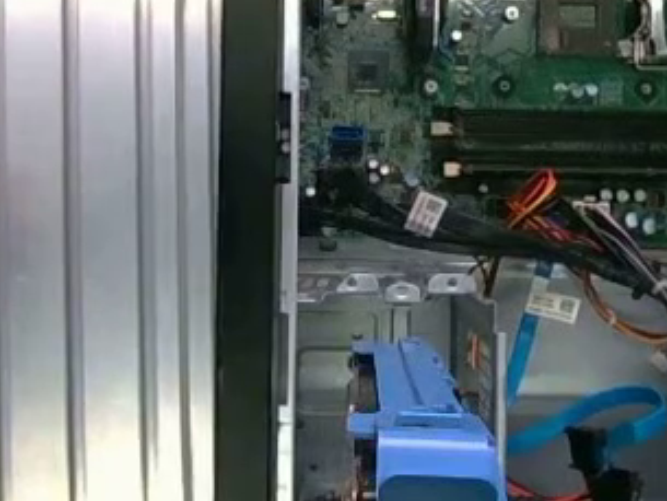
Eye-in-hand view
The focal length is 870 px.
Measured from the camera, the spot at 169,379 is 47.3 cm away.
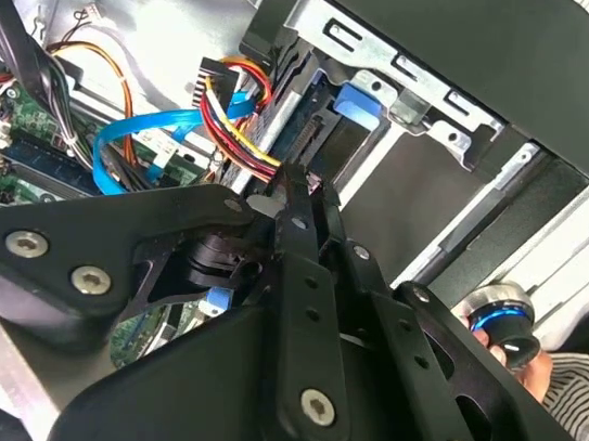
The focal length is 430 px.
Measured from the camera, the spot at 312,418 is 6.1 cm away.
